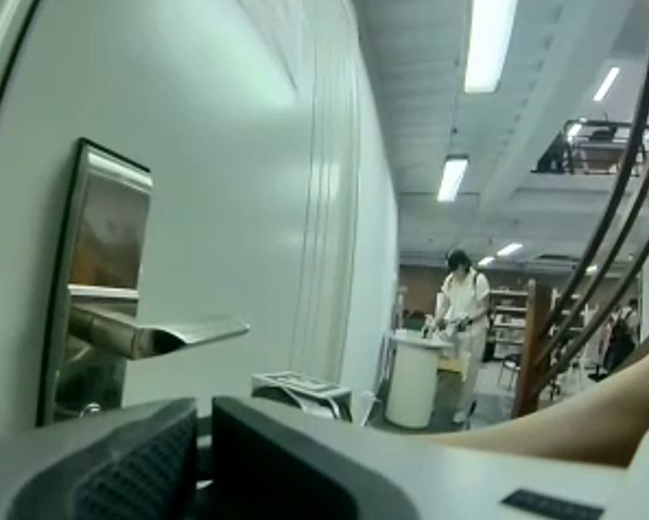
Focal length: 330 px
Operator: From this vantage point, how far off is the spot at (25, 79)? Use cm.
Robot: I'd estimate 12.0 centimetres.
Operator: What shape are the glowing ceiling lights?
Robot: Rectangular
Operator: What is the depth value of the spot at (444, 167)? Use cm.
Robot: Around 285.9 centimetres.
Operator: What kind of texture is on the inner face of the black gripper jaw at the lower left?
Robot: Crosshatched
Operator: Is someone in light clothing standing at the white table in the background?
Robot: Yes, a person in light clothing is standing there.
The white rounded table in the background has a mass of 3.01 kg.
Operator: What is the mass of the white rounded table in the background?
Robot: 3.01 kg
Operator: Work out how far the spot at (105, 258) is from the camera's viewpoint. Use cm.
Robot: I'd say 18.4 centimetres.
